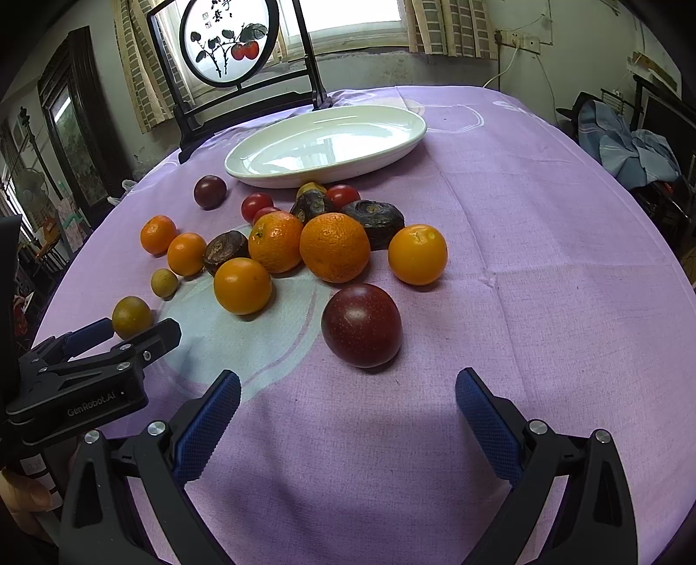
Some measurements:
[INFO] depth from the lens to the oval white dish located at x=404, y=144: 222 millimeters
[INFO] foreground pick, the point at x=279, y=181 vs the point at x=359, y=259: The point at x=359, y=259
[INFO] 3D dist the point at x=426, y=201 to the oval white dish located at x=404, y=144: 66 millimeters
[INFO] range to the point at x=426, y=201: 212 millimeters
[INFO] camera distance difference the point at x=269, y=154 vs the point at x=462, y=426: 226 millimeters
